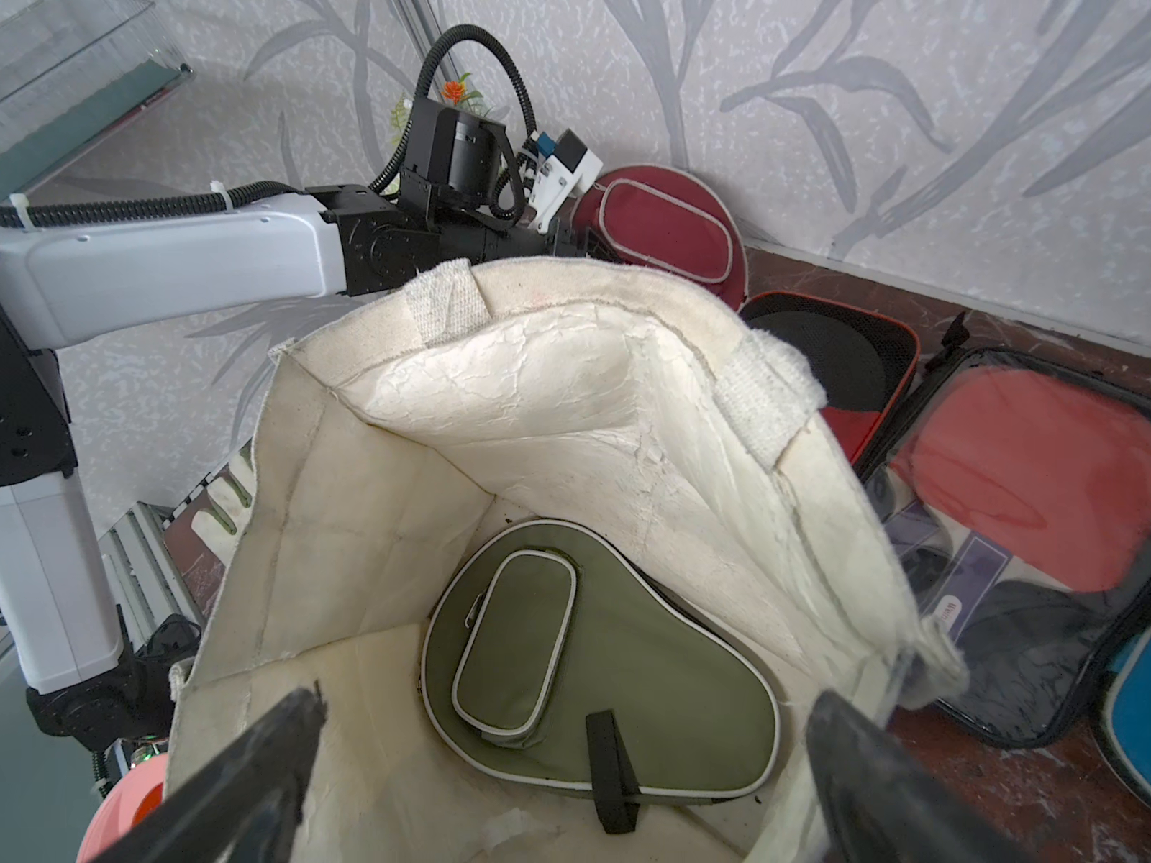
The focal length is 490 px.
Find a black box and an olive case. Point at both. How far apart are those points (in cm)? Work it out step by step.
Black box: at (847, 359), depth ≈ 44.5 cm
Olive case: at (629, 672), depth ≈ 38.4 cm
Gap across the image ≈ 31.8 cm
Depth gap = 44.5 - 38.4 = 6.1 cm
Total distance = sqrt(gap across the image^2 + depth gap^2) = sqrt(31.8^2 + 6.1^2) = 32.4 cm
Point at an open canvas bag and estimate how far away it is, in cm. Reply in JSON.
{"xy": [332, 485], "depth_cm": 29.1}
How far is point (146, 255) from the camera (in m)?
0.270
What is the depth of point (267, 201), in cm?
31.9
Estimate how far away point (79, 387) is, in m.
0.596
